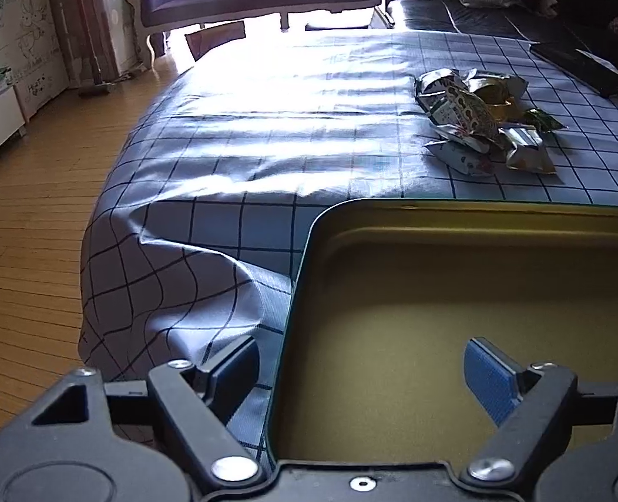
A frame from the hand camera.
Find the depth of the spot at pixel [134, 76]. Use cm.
256.2 cm
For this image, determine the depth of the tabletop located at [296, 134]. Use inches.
16.4 in
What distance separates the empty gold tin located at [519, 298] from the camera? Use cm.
25.7 cm
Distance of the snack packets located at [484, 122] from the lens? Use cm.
34.7 cm
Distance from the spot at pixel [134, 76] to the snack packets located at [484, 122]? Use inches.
109.3 in
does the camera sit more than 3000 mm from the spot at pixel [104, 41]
No
